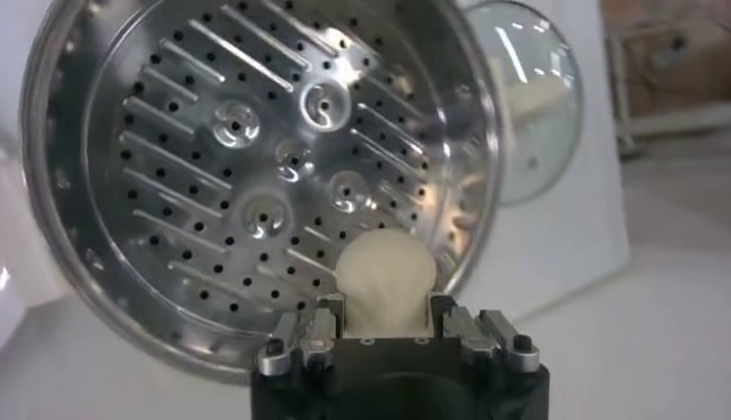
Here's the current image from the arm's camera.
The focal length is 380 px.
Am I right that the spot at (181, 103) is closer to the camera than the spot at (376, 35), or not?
yes
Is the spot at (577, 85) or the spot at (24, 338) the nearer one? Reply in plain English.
The spot at (24, 338).
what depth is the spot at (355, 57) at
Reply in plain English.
31.4 centimetres.
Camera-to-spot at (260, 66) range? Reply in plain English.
Estimated at 28.8 centimetres.
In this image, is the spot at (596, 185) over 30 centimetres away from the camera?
yes
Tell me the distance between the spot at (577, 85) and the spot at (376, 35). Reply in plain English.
Straight line: 41.5 centimetres.
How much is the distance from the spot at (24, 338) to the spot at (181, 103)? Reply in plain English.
It's about 29.7 centimetres.
